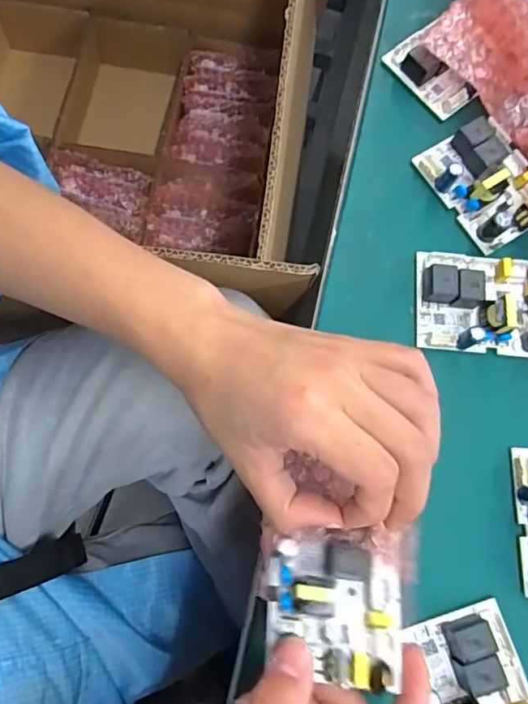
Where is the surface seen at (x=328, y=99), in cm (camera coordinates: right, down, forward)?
(9.1, -38.3, 82.8)

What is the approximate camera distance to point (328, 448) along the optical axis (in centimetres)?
23.1

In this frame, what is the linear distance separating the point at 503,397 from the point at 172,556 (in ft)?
1.034

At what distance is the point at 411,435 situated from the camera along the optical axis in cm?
24.0

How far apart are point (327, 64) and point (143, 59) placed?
329 millimetres

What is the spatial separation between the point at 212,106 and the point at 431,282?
414mm

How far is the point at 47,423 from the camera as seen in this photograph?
35.8 centimetres

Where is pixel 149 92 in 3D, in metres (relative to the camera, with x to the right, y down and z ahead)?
(-0.201, -0.445, 0.913)

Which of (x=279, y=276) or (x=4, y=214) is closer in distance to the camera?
(x=4, y=214)

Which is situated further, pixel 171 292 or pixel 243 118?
pixel 243 118

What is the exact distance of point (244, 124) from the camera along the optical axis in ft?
2.070

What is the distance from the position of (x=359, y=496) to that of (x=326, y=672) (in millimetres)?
89

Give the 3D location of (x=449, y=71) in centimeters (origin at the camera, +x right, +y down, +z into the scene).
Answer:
(12.7, -19.7, 39.1)

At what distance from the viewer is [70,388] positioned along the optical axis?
1.157ft

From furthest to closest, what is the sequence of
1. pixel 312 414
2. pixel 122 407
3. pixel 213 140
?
pixel 213 140 > pixel 122 407 > pixel 312 414

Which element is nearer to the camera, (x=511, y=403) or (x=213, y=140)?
(x=511, y=403)

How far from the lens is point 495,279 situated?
1.163 ft

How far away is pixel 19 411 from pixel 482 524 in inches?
11.92

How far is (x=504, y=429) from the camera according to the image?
338mm

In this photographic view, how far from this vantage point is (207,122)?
61.7 centimetres

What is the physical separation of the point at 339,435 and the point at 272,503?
52 mm

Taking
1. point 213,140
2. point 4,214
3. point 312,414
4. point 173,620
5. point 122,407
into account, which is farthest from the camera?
point 213,140

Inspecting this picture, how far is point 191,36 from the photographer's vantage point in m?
0.629
